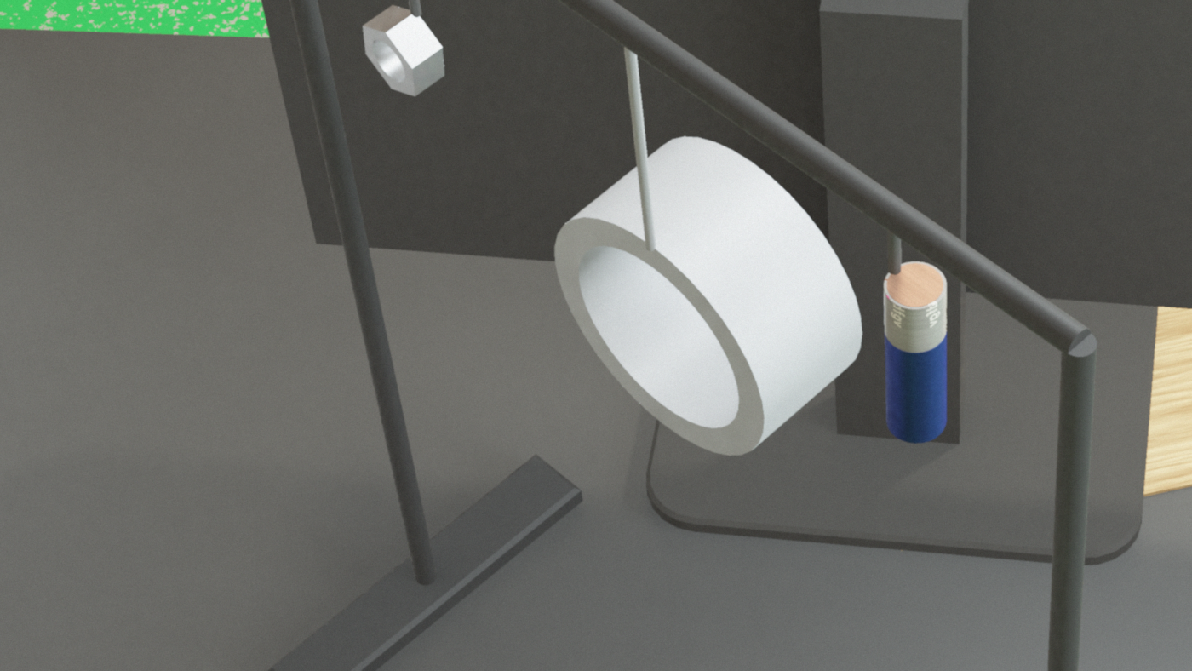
Between the battery located at 915,352 and the monitor located at 912,107, the one lying at greater depth is the monitor.
The Euclidean distance from the nut located at 404,50 to the monitor located at 912,107 measures 0.28 meters.
The scene depth at the spot at pixel 685,367 is 1.16 meters.
Of the two, the nut located at 404,50 and the spot at pixel 282,121, the one nearest the camera is the nut located at 404,50.
The vector from the spot at pixel 1113,392 to the battery located at 915,352 has a length of 0.53 meters.
Seen from the camera, the spot at pixel 478,158 lies at a depth of 1.41 meters.
